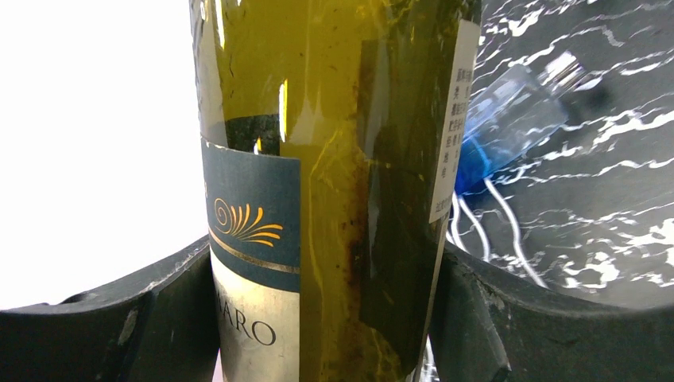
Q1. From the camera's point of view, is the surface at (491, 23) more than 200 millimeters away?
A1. yes

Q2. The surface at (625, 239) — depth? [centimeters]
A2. 28.2 centimeters

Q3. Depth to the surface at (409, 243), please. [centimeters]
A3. 8.3 centimeters

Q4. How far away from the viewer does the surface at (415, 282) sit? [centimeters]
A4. 8.9 centimeters

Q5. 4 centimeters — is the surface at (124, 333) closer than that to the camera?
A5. no

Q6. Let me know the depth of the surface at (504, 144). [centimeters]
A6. 37.3 centimeters

